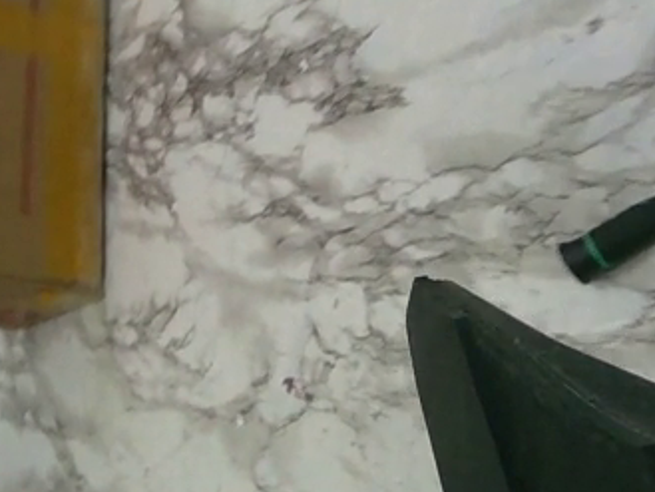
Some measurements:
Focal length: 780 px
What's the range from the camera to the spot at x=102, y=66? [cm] Looking through the camera, the spot at x=102, y=66 is about 65 centimeters away.
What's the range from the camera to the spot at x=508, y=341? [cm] Looking through the camera, the spot at x=508, y=341 is about 11 centimeters away.
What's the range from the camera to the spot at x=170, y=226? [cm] Looking through the camera, the spot at x=170, y=226 is about 56 centimeters away.
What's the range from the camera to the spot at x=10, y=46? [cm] Looking through the camera, the spot at x=10, y=46 is about 59 centimeters away.
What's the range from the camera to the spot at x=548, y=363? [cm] Looking through the camera, the spot at x=548, y=363 is about 10 centimeters away.
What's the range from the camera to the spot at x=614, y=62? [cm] Looking through the camera, the spot at x=614, y=62 is about 36 centimeters away.
